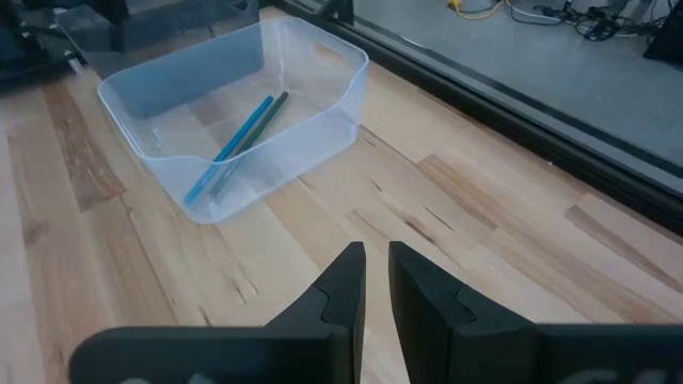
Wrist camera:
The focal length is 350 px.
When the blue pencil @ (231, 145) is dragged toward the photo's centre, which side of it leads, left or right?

right

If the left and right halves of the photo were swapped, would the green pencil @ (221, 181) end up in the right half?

yes

